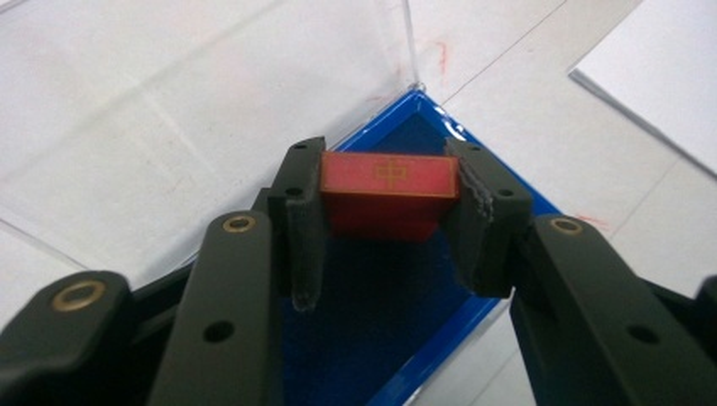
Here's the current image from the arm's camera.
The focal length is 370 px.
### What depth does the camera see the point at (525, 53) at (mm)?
Approximately 184 mm

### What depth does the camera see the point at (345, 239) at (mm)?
Approximately 133 mm

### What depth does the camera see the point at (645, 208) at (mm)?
Approximately 154 mm

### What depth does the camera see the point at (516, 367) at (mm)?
Approximately 132 mm

